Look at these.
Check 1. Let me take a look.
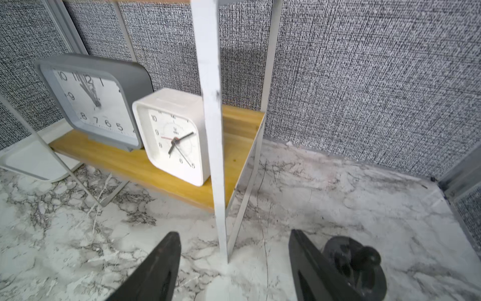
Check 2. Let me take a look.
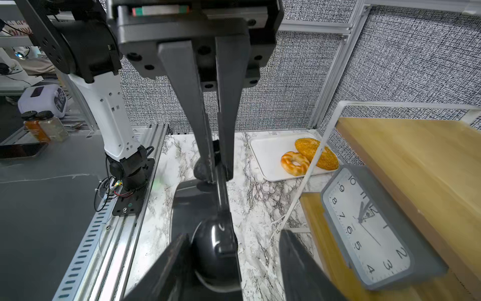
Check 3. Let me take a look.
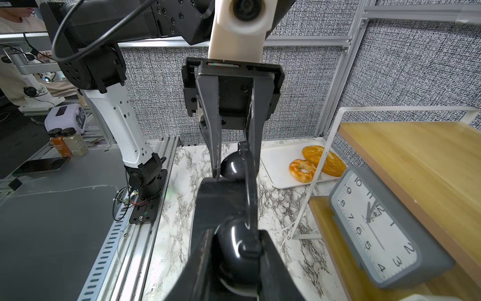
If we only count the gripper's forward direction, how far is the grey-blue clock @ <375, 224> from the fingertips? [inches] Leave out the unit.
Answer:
4.5
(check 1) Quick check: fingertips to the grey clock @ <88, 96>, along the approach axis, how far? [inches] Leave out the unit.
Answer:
6.3
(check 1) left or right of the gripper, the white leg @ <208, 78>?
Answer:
left
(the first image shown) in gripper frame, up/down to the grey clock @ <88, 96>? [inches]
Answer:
up: 1.7
